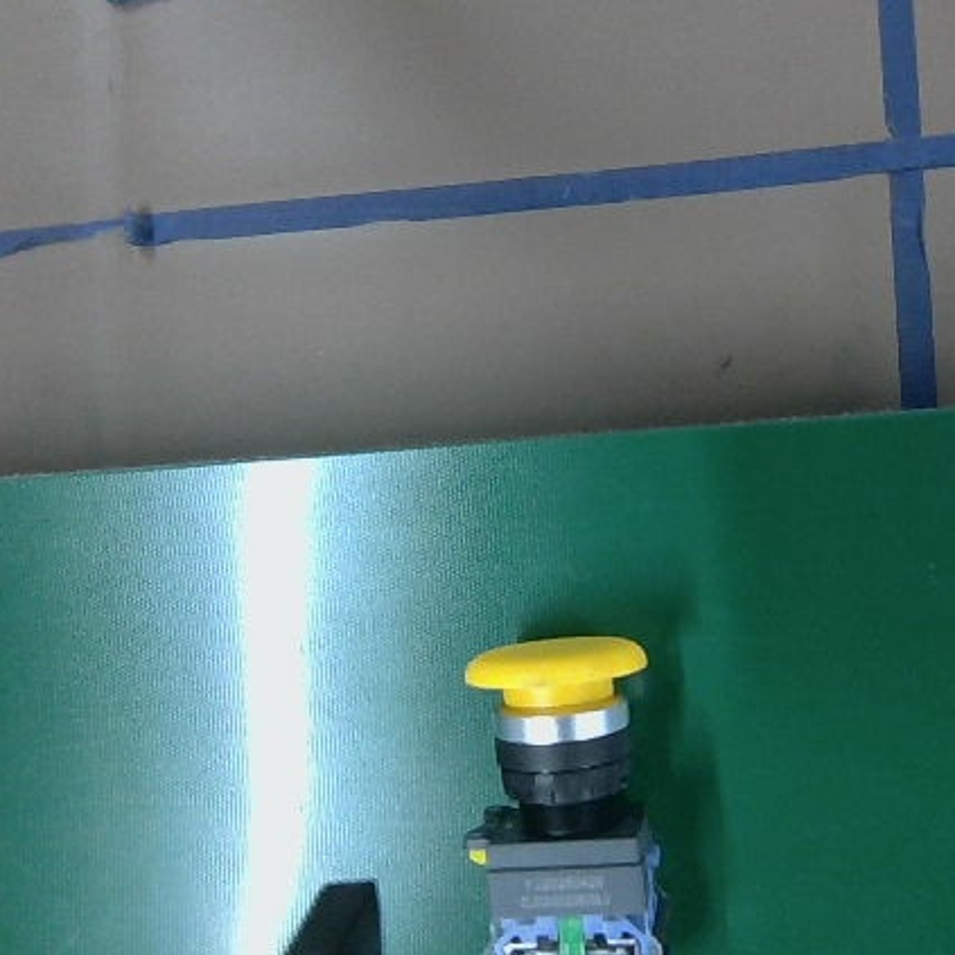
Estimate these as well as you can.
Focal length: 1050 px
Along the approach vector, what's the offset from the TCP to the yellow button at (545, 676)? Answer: 2.4 in.
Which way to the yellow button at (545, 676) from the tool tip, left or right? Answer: Left.
